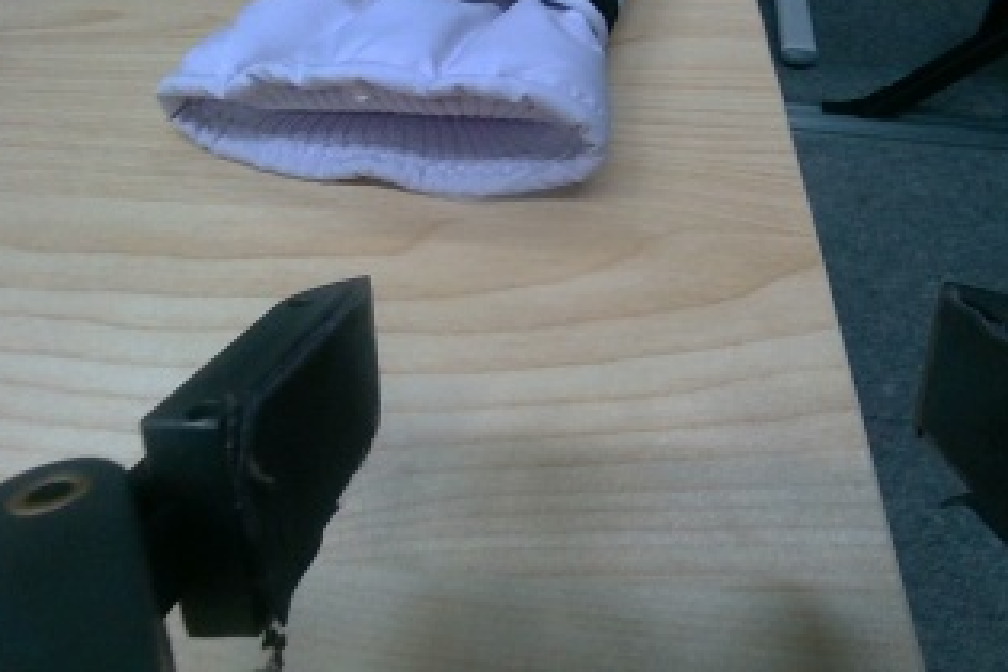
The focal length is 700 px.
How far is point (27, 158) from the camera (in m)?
0.187
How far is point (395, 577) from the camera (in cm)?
11.5
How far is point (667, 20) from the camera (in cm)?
24.5
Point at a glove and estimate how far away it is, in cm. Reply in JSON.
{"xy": [408, 72], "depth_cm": 15.9}
